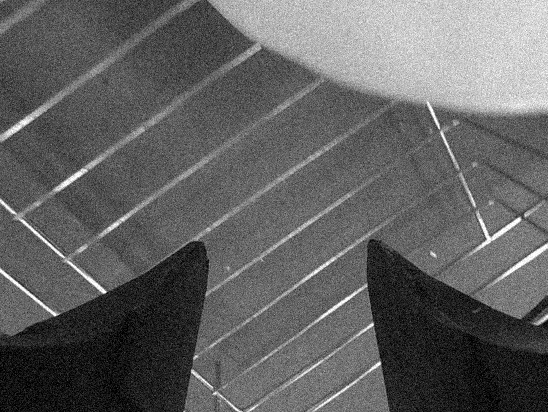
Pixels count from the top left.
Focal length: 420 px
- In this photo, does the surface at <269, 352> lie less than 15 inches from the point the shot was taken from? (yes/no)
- Yes
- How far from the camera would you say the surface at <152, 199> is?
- ~8.9 inches
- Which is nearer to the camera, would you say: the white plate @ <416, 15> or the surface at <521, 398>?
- The surface at <521, 398>
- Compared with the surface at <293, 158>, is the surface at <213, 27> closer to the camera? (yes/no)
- Yes
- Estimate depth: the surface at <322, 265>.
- ~10.6 inches
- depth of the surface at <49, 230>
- ~8.6 inches
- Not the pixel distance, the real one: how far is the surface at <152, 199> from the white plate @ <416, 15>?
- ~6.7 inches
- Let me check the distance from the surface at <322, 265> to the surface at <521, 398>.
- ~8.5 inches
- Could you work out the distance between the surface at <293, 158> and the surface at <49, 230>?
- ~5.3 inches
